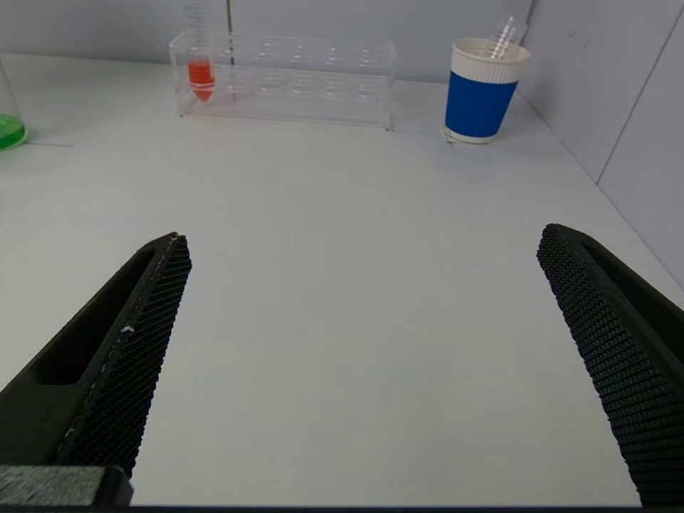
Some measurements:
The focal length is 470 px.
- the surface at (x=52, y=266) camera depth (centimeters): 31
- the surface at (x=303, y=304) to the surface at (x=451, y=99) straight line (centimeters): 31
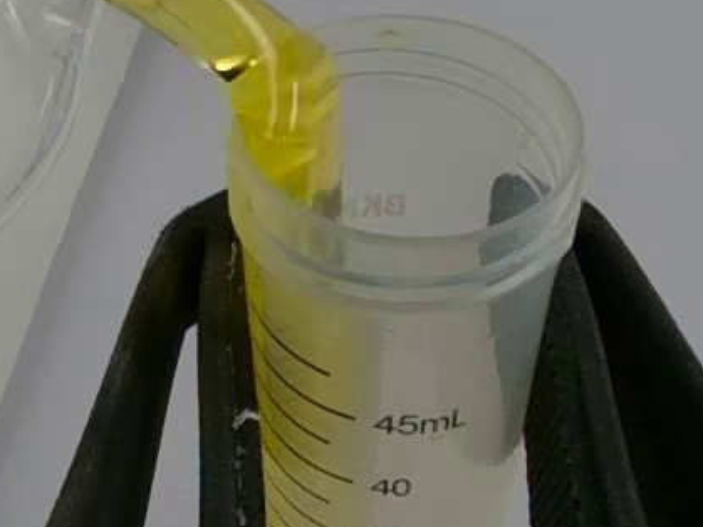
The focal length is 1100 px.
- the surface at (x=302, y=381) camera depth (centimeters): 15
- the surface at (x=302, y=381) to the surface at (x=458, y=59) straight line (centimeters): 5
